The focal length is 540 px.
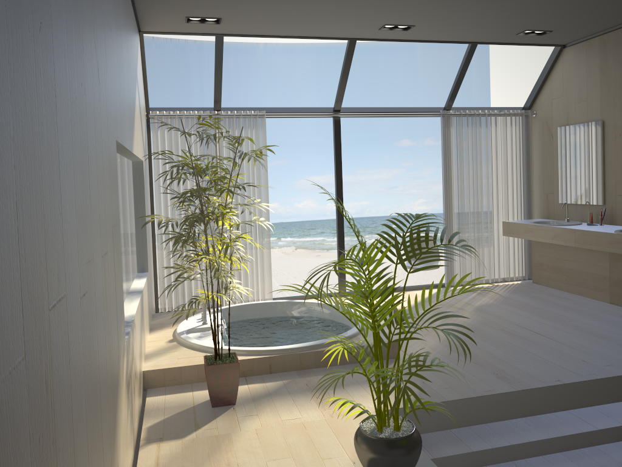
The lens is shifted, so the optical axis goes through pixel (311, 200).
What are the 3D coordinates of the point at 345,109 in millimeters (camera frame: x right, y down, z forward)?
(398, -1048, 6128)

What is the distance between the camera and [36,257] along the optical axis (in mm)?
1020

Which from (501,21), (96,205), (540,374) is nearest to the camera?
(96,205)

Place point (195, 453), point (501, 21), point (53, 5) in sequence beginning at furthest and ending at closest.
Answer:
point (501, 21) → point (195, 453) → point (53, 5)

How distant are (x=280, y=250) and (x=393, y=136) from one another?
16.2ft

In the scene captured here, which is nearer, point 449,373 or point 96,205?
point 96,205

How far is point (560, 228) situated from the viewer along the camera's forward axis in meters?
5.46

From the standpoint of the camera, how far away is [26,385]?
0.92 meters

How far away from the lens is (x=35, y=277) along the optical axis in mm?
1009

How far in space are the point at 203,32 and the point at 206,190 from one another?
2553mm

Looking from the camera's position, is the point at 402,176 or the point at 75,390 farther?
the point at 402,176

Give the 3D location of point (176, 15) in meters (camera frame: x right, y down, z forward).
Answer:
(-1.13, -1.55, 4.50)

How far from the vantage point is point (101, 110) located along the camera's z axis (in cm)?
205

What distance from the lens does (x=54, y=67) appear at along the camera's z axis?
1.25 metres

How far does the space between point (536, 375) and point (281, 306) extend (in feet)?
8.19

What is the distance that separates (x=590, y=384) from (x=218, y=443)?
2352 mm

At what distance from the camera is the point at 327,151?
16.5 meters

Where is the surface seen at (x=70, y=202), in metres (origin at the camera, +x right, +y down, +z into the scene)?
(-0.62, 0.00, 1.38)

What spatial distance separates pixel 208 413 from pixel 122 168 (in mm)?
1543

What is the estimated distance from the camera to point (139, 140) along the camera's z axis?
4.26 m

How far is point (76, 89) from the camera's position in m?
1.54

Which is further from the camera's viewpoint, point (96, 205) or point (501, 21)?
point (501, 21)

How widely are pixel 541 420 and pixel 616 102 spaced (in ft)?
11.6
